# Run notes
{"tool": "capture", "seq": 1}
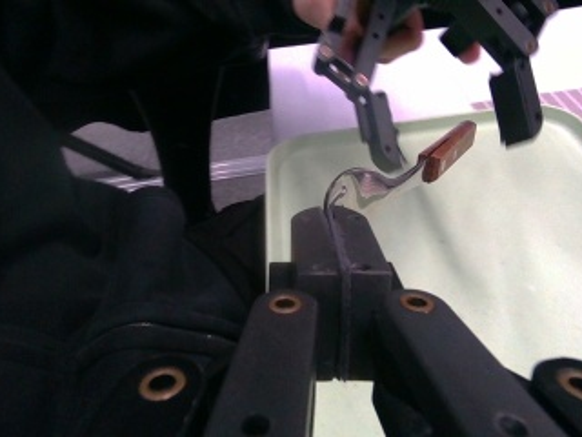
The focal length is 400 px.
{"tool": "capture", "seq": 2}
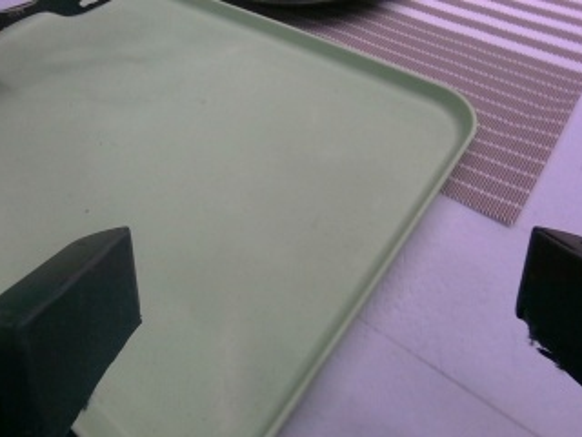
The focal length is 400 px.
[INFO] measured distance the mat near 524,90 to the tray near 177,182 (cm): 23.8
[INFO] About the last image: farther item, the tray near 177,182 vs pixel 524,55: pixel 524,55
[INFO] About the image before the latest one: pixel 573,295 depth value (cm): 23.3
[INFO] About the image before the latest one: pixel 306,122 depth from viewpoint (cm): 40.2
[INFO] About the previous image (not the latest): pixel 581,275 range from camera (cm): 24.0
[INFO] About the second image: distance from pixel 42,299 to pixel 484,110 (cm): 27.1
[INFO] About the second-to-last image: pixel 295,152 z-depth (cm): 36.4
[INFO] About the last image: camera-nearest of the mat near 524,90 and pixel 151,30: mat near 524,90
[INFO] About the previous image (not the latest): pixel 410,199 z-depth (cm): 30.6
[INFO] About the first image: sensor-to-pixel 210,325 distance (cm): 24.0
